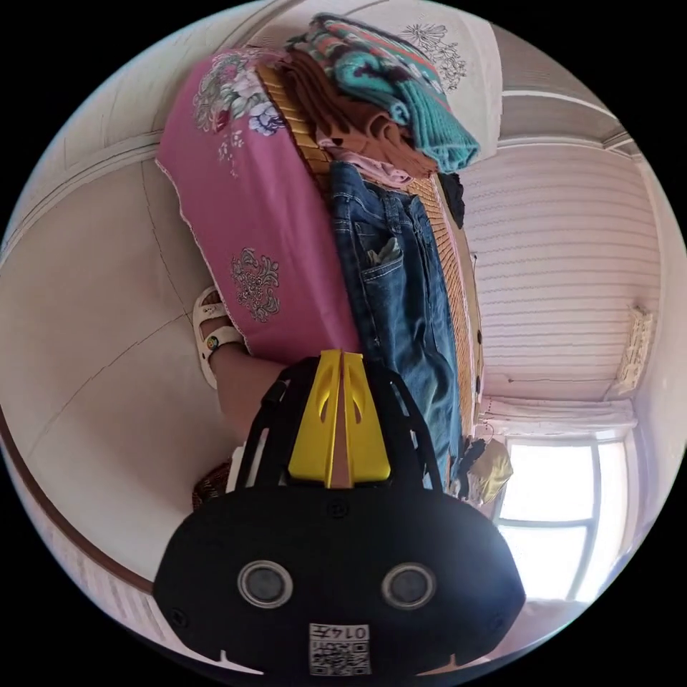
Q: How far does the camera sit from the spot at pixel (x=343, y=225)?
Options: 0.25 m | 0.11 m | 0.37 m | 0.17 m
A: 0.25 m
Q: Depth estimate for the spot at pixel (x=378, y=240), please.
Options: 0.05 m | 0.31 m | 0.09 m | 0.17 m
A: 0.31 m
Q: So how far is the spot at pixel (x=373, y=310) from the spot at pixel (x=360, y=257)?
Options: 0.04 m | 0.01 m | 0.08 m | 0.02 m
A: 0.08 m
